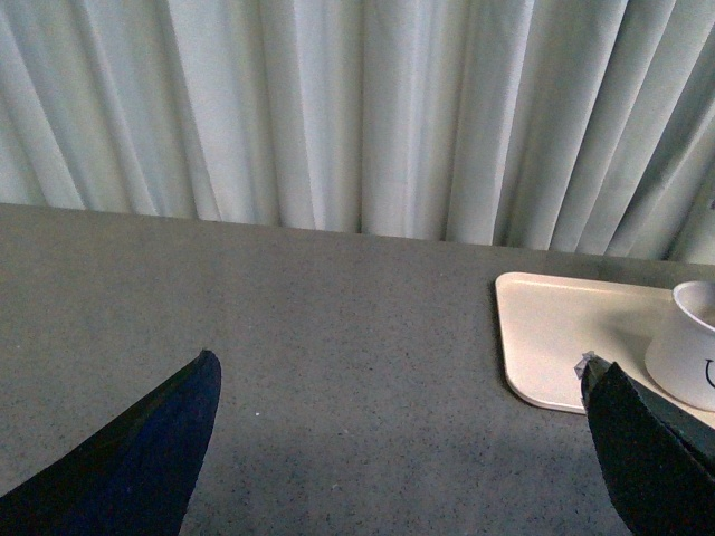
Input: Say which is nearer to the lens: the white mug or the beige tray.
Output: the white mug
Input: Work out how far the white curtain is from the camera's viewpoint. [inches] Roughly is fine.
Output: Estimated at 23 inches.
